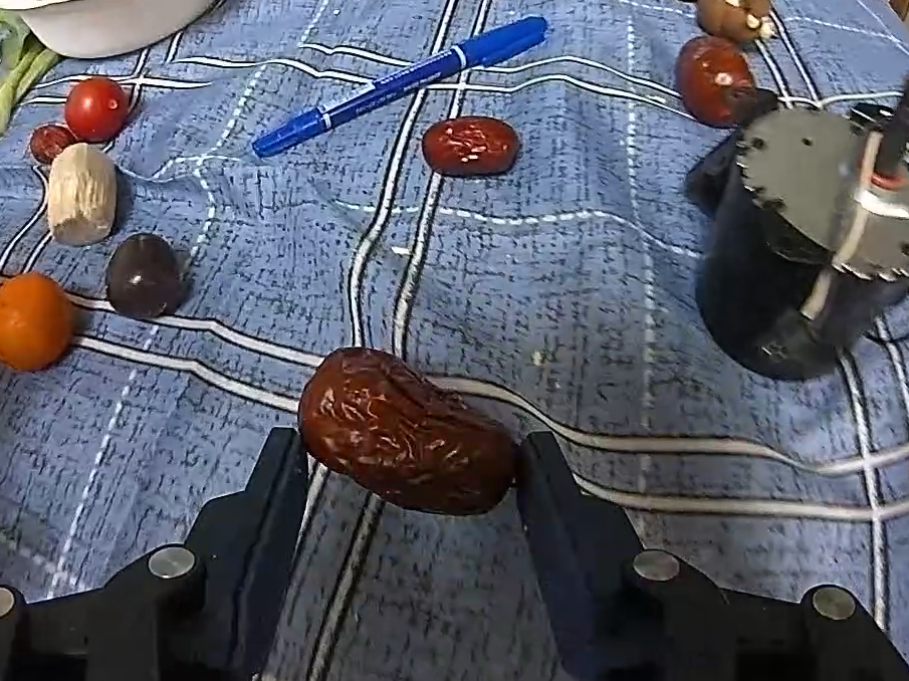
To get the tomato at (94, 109) sliding away from the wrinkled red date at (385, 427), which side of it do I hit, left or right, camera view?
right
If the box drawn around the wrinkled red date is expanded until it covers the tomato at (94, 109) too, which vertical edge of the box stays where it was, the right or left one?
right
A list sorted from nearest to farthest from the camera puts the tomato at (94, 109) before the wrinkled red date. Is that order correct or wrong?
wrong
